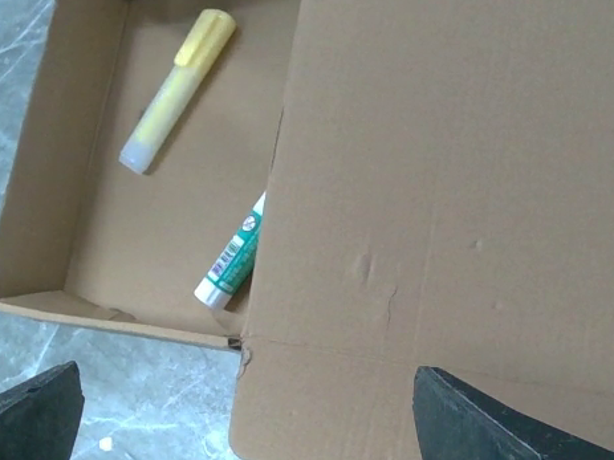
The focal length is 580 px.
Does the gripper overshoot the yellow highlighter seen at [214, 27] with its fingertips when it advances 100 mm in its pointing direction? (yes/no) -> No.
Does the green-and-white glue stick seen at [228, 272] lie to the left of the claw here? (yes/no) -> Yes.
Quick one: in the image, is the yellow highlighter seen at [214, 27] down or up from the green-and-white glue stick seen at [228, 272]? -> Up.
To avoid the yellow highlighter seen at [214, 27], does the gripper go right or left? -> Right.
Would a 300 mm forward shift leave the gripper's fingertips beyond the green-and-white glue stick seen at [228, 272]? (yes/no) -> Yes.
